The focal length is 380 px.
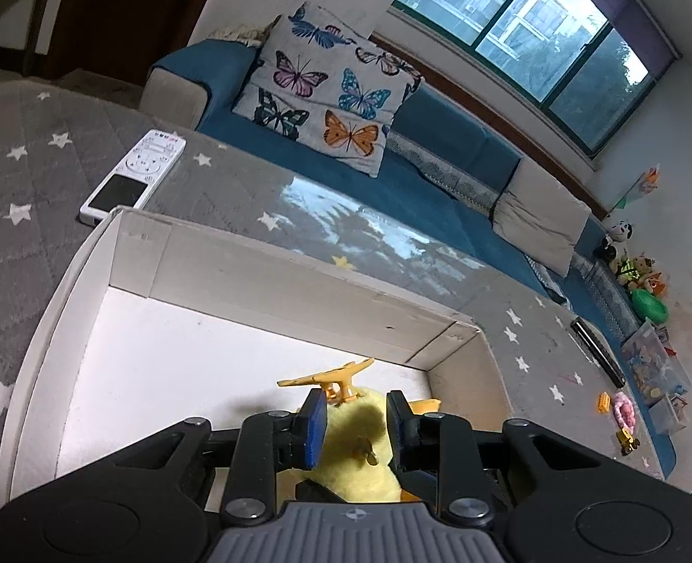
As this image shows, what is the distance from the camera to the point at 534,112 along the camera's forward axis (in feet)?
7.203

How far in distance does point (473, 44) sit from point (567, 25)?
0.757m

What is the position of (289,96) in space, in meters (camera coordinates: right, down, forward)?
(-0.208, -0.677, 1.270)

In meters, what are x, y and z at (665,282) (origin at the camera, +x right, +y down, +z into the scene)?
(1.903, -0.031, 1.690)

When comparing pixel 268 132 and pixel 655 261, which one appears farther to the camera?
pixel 655 261

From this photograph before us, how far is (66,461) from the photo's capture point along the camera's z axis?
13.5 cm

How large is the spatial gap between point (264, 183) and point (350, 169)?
3.320 ft

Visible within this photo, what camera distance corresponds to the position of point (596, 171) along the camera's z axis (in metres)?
2.456

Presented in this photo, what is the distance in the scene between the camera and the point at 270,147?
117.6 centimetres

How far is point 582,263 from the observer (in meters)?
2.057

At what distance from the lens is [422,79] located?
4.646 ft

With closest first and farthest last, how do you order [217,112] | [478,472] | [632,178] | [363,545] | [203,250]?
[363,545] < [478,472] < [203,250] < [217,112] < [632,178]

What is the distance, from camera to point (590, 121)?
2343mm

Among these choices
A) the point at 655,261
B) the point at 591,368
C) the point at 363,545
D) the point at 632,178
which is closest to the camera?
the point at 363,545

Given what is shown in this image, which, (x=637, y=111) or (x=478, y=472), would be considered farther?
(x=637, y=111)

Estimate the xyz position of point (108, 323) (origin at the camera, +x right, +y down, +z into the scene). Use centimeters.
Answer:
(-14.5, 2.3, 19.9)

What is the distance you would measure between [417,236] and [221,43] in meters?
1.130

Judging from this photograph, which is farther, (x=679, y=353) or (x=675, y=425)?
(x=679, y=353)

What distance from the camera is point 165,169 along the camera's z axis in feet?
1.022

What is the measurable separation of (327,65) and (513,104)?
1.510 m

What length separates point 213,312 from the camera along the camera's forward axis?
0.243m

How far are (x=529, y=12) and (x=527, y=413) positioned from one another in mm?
2663

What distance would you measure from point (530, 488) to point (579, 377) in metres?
0.539
